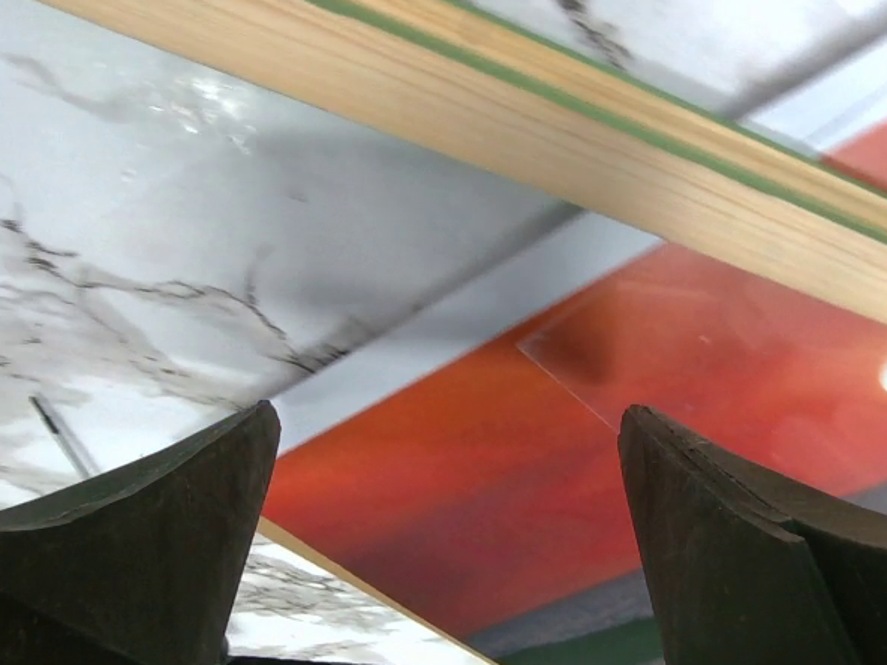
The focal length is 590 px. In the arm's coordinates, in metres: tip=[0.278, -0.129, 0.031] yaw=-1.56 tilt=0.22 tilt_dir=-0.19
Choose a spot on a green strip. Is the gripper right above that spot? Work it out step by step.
Green strip: pixel (373, 18)
Where the gripper would land: (450, 381)
Gap right in the image: about -0.010 m
Gap up in the image: about 0.091 m
Image right, in the arm's axes = (cos(yaw), sin(yaw)) = (cos(-1.56), sin(-1.56)) = (0.011, -1.000)
Image up, in the arm's axes = (-sin(yaw), cos(yaw)) = (1.000, 0.011)
Move = gap right * image right + gap up * image up = -0.010 * (0.011, -1.000) + 0.091 * (1.000, 0.011) = (0.091, 0.011) m
Goal = tip + move = (0.278, -0.129) + (0.091, 0.011) = (0.369, -0.118) m
Distance to move = sqrt(0.091^2 + 0.011^2) = 0.092 m
Lined up (within 0.02 m)? 0.092 >= 0.02, so no
